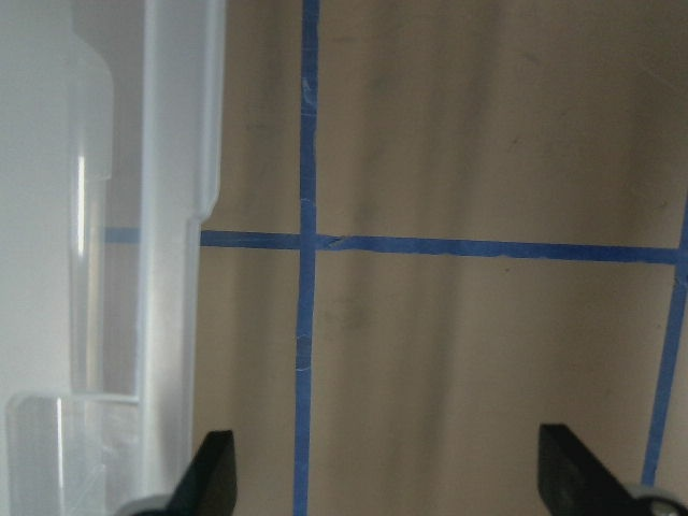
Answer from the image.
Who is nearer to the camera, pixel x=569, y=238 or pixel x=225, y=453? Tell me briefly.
pixel x=225, y=453
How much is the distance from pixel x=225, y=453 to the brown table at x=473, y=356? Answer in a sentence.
They're about 9 inches apart.
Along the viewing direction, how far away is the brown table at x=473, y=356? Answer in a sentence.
I'd estimate 13 inches.
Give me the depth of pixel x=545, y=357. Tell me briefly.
About 13 inches from the camera.
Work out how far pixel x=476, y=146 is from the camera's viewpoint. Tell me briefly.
Depth: 12 inches.
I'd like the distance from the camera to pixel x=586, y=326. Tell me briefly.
Depth: 13 inches.
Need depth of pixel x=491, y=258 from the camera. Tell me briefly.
Around 12 inches.
